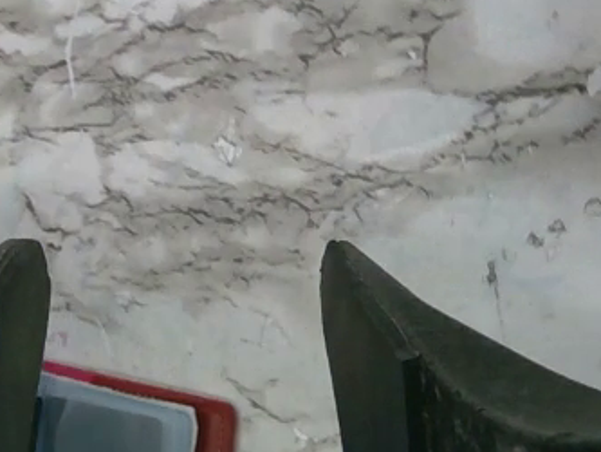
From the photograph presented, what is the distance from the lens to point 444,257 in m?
0.25

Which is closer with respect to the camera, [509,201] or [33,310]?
[33,310]

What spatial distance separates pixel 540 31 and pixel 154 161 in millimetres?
140

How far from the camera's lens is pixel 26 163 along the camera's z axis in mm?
310

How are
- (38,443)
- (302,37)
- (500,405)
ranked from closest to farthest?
(500,405), (302,37), (38,443)

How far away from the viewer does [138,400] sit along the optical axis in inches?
11.15

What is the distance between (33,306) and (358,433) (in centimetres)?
6.0

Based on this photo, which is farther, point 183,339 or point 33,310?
point 183,339

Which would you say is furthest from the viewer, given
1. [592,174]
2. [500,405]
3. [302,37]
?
[302,37]

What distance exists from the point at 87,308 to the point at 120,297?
1.6 cm

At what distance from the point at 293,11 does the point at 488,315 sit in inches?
4.71

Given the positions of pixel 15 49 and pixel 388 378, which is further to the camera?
pixel 15 49

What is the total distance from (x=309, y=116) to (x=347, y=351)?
0.518 ft

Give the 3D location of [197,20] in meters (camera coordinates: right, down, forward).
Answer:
(-0.039, -0.076, 0.284)

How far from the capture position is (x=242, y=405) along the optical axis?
0.902 feet

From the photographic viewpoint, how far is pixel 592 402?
0.252ft

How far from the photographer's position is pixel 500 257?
9.71 inches

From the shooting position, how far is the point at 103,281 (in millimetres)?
296

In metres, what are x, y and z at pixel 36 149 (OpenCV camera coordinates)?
(-0.108, -0.031, 0.309)

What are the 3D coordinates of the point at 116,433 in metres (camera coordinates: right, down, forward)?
(-0.066, 0.073, 0.280)

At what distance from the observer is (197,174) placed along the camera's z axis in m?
0.28

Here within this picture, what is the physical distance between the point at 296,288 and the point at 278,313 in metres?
0.01

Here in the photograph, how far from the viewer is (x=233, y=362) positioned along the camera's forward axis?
27.6 cm
